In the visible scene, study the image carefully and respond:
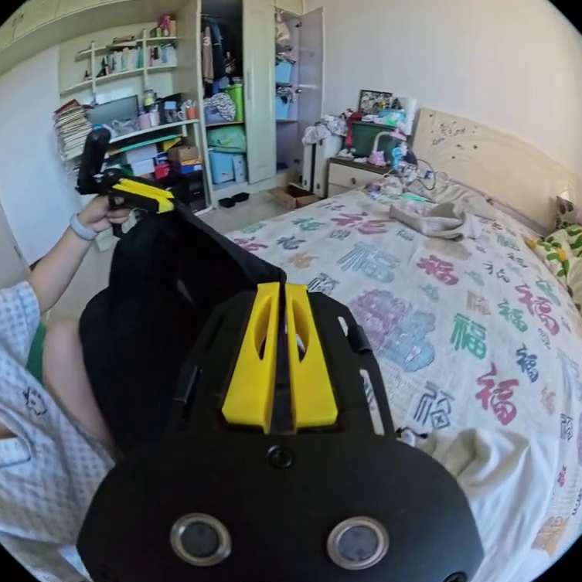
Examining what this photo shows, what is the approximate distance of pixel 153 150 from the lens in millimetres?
2010

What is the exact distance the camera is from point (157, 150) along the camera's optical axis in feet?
6.913

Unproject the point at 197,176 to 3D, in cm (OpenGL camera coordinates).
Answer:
(-110.3, 136.2, -223.4)

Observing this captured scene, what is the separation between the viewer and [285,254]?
700mm

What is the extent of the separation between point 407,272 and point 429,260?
0.490 feet

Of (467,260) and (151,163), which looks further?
(151,163)

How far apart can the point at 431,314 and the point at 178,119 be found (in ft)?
9.771

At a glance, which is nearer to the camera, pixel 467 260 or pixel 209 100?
pixel 467 260

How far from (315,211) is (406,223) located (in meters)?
0.445

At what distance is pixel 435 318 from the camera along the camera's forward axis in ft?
1.620

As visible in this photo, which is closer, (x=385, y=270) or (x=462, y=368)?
(x=462, y=368)

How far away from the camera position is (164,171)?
2275 millimetres

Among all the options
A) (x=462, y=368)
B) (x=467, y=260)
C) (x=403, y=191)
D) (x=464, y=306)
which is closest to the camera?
(x=462, y=368)

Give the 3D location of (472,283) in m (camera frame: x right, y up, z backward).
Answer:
(0.630, 0.026, -0.603)

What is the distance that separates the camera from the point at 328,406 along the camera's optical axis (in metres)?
0.061

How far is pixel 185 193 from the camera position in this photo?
2268 millimetres

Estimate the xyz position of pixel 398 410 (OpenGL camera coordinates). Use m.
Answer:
(0.199, -0.218, -0.338)

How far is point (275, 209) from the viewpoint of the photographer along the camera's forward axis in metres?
2.510

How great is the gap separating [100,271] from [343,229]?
7.647 ft

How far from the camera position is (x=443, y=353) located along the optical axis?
0.415m

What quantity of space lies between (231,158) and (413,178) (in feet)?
7.421

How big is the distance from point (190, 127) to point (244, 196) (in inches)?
45.16

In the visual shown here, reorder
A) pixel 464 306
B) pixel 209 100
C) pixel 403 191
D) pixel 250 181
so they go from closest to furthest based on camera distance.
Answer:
1. pixel 464 306
2. pixel 403 191
3. pixel 209 100
4. pixel 250 181
